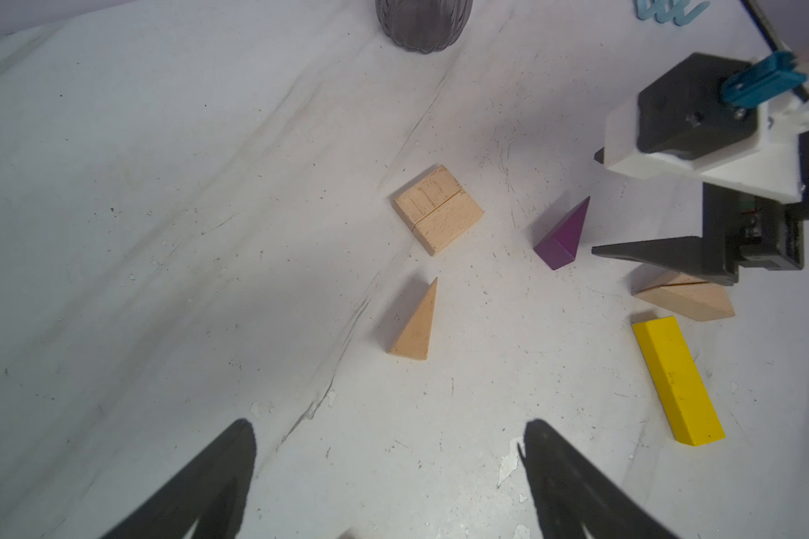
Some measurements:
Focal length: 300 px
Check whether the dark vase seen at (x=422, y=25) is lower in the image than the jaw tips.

no

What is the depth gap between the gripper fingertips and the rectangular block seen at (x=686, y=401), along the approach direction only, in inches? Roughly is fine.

4

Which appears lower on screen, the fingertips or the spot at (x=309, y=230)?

the fingertips

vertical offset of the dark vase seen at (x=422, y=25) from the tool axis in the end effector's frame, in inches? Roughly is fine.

6 up

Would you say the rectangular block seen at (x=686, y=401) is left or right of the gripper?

right

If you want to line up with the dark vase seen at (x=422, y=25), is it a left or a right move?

right

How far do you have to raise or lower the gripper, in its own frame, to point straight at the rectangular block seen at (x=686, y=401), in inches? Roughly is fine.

4 down

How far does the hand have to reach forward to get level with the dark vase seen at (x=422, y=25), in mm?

334

